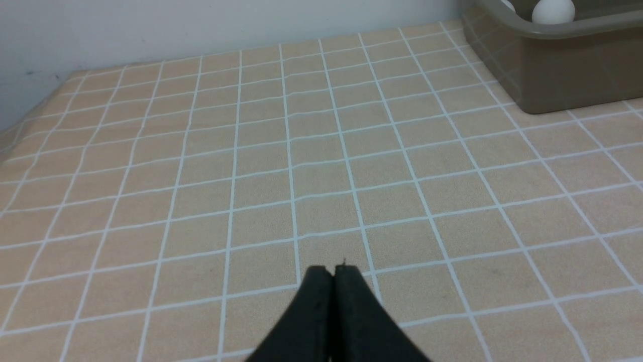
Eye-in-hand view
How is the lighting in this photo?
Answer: Rather dim, darker towards the corners
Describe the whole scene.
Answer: A beige surface with a grid of white lines fills most of the view, and nothing is lying on its open middle area. A grey-brown open container with something white and rounded inside is partly visible in the top right corner. The dark tip of a gripper pokes in at the bottom.
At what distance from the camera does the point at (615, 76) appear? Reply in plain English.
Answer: 35.6cm from the camera.
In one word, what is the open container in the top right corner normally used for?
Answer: Storage
